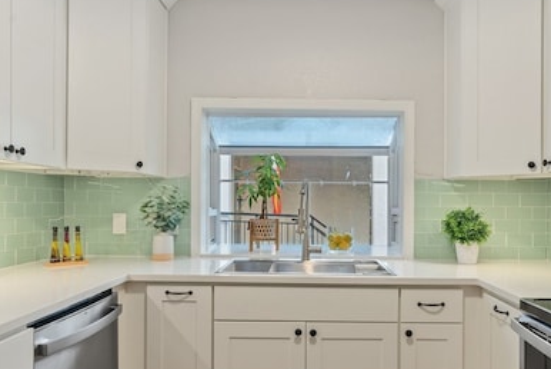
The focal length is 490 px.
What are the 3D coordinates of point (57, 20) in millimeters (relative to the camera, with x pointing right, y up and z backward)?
(-978, 735, -2365)

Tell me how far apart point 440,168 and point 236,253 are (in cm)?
130

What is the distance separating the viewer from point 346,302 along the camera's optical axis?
2148 millimetres

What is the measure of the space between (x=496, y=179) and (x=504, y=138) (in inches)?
17.2

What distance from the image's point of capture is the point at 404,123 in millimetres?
2757

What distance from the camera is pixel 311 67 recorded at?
283 centimetres

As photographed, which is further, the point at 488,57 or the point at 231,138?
the point at 231,138

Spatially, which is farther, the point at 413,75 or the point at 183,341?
the point at 413,75

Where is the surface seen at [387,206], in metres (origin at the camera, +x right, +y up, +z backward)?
(0.72, -0.14, -3.06)

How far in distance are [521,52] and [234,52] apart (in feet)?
5.00

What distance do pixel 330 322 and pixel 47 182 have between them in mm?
1707

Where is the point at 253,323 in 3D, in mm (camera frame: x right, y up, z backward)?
(-97, -629, -2184)

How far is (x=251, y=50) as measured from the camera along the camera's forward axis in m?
2.87

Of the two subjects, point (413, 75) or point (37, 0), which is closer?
point (37, 0)

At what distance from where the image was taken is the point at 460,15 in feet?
8.11

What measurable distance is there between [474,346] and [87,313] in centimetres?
161

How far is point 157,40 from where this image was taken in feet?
8.96

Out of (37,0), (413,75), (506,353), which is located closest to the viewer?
(506,353)

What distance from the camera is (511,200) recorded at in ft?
8.73

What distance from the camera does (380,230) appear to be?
3.06 metres

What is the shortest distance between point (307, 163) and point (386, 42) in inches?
33.8

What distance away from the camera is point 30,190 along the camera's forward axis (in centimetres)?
260

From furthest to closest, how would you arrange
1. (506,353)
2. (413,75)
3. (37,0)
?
1. (413,75)
2. (37,0)
3. (506,353)
